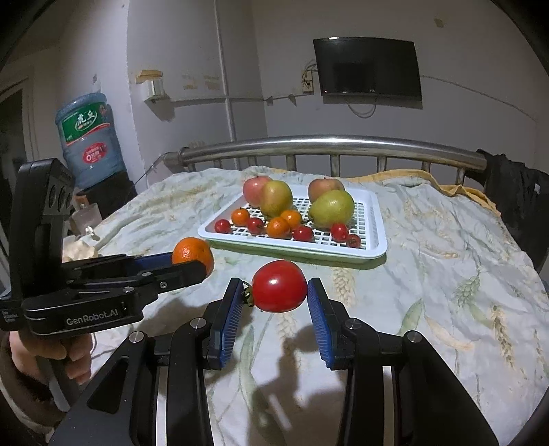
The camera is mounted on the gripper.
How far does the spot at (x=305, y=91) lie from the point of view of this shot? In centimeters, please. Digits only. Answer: 136.0
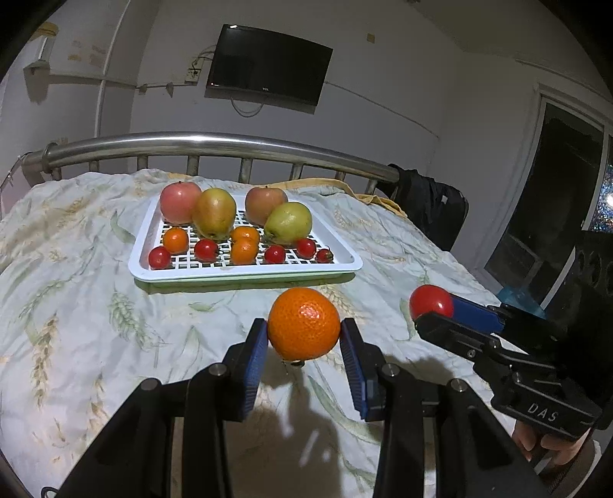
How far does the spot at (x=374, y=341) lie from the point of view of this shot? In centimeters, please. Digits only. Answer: 26.3
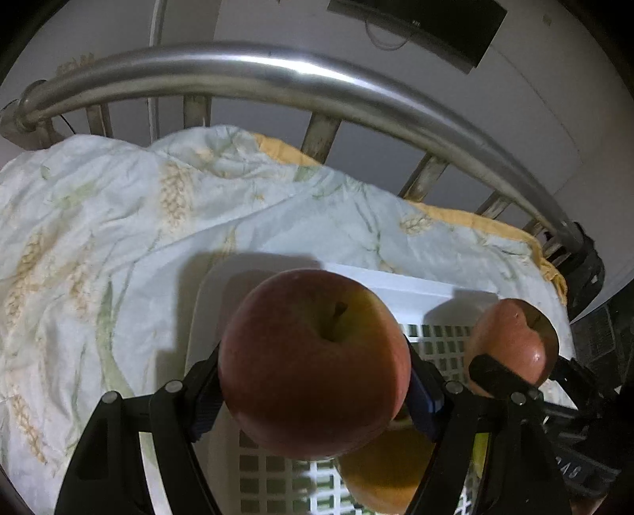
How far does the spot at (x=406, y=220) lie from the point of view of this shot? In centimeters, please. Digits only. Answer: 24.0
